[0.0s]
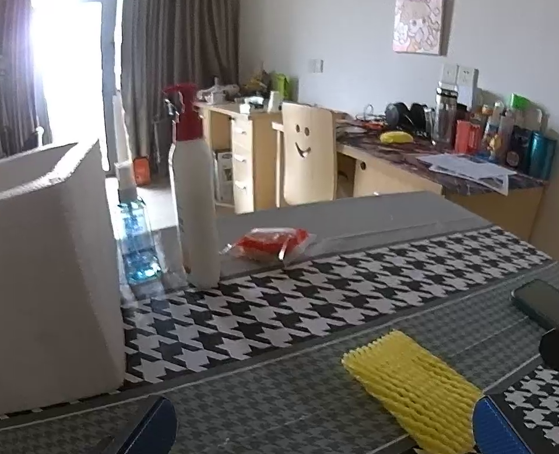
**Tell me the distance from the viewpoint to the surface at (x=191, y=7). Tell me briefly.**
I'd estimate 309.8 centimeters.

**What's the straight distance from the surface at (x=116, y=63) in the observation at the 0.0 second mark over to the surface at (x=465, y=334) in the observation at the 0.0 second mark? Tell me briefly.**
Close to 385.3 centimeters.

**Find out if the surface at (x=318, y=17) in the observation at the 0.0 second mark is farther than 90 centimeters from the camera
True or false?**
True.

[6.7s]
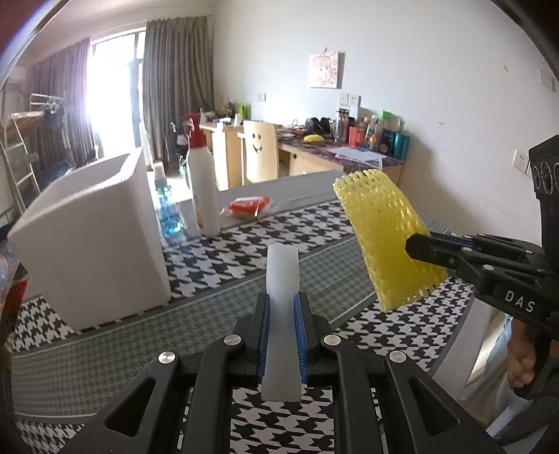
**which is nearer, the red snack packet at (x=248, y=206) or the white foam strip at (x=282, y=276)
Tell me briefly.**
Going with the white foam strip.

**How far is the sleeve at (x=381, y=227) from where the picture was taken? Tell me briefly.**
I'd say 15.2 centimeters.

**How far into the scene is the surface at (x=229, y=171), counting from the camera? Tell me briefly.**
Approximately 178.4 centimeters.

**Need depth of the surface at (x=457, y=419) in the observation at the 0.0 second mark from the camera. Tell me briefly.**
The depth is 18.5 centimeters.

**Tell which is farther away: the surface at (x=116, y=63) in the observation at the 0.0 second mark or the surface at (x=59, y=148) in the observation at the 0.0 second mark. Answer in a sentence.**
The surface at (x=116, y=63) in the observation at the 0.0 second mark is farther.

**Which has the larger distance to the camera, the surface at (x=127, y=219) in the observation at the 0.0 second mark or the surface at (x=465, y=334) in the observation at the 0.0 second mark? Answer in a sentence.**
The surface at (x=127, y=219) in the observation at the 0.0 second mark is the more distant one.

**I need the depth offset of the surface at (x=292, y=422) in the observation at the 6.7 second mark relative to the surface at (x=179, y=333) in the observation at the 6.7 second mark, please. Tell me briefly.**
Something like -6.6 centimeters.

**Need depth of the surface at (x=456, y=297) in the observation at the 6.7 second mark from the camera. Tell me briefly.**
Looks like 24.8 centimeters.

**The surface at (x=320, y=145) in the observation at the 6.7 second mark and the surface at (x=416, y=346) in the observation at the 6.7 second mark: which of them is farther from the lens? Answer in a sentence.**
The surface at (x=320, y=145) in the observation at the 6.7 second mark sits farther back.

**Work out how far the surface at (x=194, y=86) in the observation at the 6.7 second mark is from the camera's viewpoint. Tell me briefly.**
About 261.0 centimeters.

